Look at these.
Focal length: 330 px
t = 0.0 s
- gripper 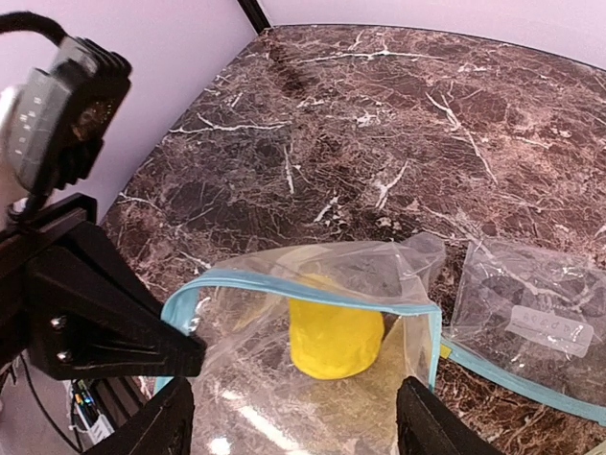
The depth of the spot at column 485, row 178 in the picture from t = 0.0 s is 317 millimetres.
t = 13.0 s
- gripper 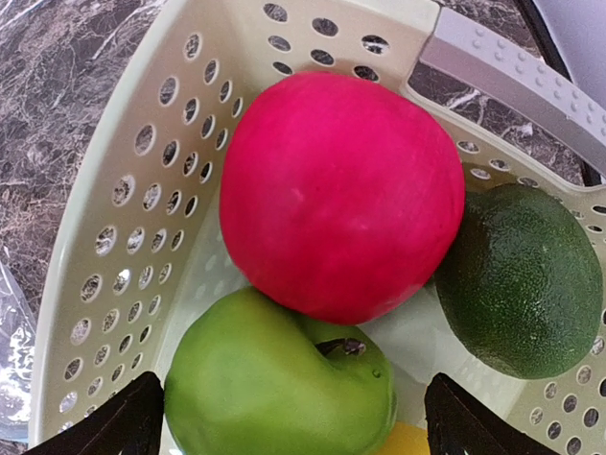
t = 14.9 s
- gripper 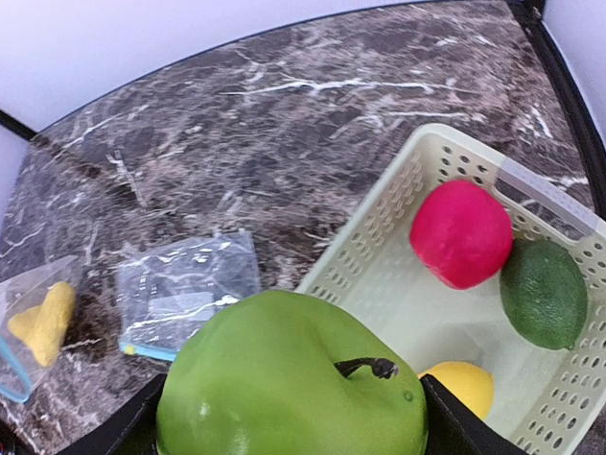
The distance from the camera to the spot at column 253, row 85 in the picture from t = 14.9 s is 408 millimetres.
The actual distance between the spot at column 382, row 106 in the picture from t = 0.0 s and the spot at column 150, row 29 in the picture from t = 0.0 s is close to 492 millimetres.
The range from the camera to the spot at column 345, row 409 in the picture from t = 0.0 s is 263 millimetres.
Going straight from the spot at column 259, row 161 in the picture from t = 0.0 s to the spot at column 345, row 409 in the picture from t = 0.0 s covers 336 millimetres.
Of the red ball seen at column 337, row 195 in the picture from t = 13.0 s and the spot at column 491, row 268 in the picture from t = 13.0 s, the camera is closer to the red ball seen at column 337, row 195 in the picture from t = 13.0 s.
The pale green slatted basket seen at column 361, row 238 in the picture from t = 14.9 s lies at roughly 226 millimetres from the camera.
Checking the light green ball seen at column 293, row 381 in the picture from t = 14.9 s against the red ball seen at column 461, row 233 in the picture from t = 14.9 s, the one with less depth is the light green ball.
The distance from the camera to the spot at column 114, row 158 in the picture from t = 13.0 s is 71 millimetres.
